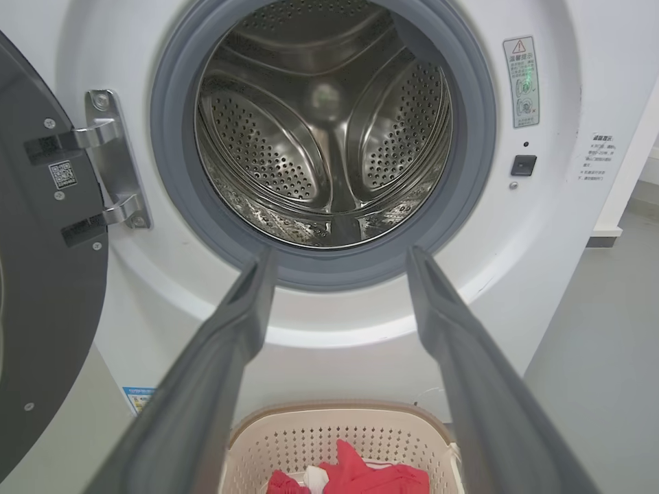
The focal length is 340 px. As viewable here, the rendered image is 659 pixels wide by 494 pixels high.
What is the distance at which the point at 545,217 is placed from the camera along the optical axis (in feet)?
1.158

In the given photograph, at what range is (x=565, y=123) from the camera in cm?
30.5

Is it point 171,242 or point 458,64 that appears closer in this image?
point 458,64

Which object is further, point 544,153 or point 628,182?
point 628,182

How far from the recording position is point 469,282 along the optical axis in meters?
0.418

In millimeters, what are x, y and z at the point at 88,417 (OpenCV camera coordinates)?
(-433, 307, 621)

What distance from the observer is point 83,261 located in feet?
1.049

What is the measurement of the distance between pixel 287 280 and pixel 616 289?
976 mm

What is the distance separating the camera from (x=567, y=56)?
273 mm

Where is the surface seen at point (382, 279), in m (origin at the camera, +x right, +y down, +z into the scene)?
(0.067, 0.041, 0.421)

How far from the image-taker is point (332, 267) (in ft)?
1.436

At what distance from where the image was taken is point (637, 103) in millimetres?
284

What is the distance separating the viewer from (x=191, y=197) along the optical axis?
1.203ft

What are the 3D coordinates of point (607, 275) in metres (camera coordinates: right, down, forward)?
(0.830, 0.086, 0.942)

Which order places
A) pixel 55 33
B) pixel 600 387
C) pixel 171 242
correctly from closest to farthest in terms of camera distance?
pixel 55 33, pixel 171 242, pixel 600 387

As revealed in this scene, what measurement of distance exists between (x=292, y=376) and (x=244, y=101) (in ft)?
1.776

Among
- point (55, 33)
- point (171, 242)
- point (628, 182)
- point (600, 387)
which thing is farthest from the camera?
point (628, 182)

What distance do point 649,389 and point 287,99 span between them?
0.972 metres

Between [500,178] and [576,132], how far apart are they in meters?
0.080

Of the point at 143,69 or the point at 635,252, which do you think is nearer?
the point at 143,69

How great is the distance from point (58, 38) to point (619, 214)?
135.5 cm

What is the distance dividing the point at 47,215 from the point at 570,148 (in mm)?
478

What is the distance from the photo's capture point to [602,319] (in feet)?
2.610
